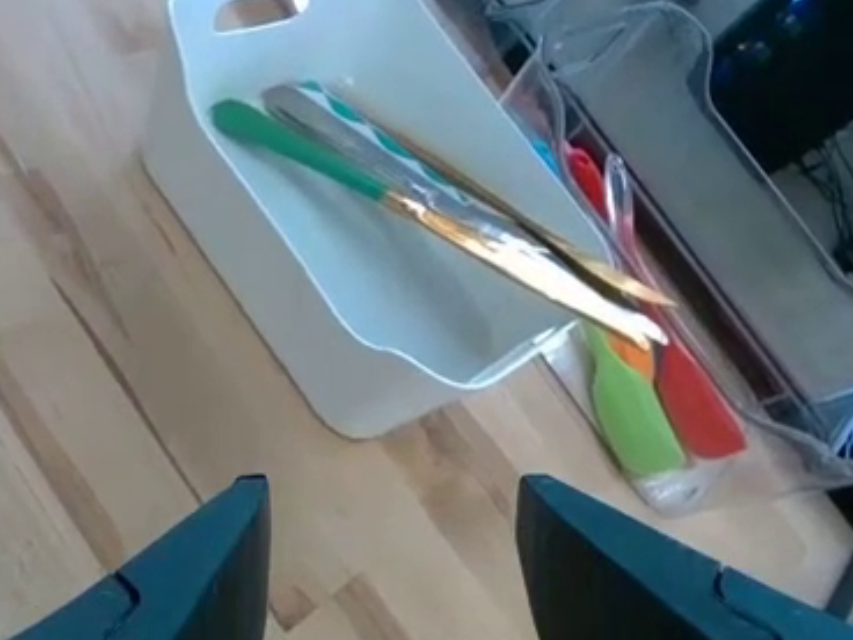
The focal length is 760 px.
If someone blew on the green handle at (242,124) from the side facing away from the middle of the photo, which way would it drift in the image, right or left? right
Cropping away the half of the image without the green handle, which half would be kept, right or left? left
